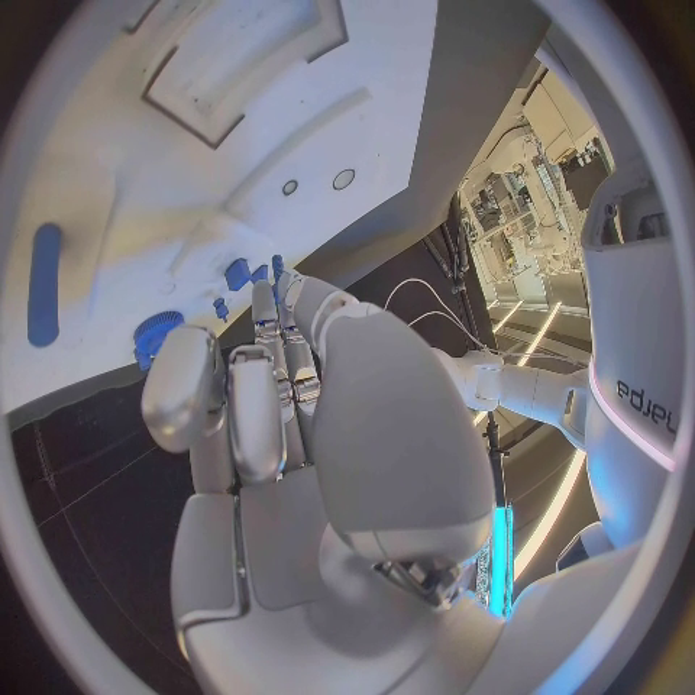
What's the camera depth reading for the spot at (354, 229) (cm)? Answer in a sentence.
I'd estimate 27.6 cm.
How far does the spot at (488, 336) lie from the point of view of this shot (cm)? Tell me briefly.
Maybe 118.4 cm.
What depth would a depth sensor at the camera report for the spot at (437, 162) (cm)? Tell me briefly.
Somewhere near 19.7 cm.
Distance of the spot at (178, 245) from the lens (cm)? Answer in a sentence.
The depth is 10.6 cm.
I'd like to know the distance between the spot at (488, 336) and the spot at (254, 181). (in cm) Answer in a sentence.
My estimate is 156.6 cm.
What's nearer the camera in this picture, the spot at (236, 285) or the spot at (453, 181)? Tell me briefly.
The spot at (236, 285), by the look of it.
